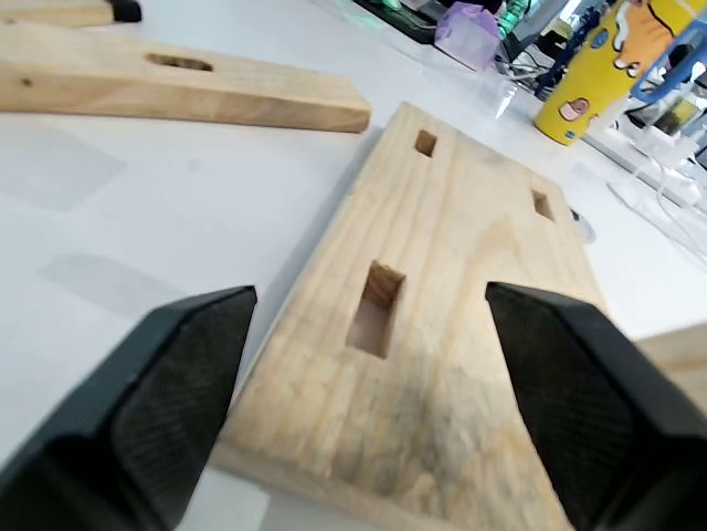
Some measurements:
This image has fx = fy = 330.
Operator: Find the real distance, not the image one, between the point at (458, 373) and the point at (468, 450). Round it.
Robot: 2 centimeters
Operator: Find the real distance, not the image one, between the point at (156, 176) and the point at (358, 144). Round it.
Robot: 13 centimeters
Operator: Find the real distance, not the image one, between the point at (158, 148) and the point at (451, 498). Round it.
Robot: 17 centimeters
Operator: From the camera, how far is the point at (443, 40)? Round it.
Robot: 56 centimeters
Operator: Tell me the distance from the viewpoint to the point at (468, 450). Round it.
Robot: 9 centimeters
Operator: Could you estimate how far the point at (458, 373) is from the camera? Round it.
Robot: 10 centimeters
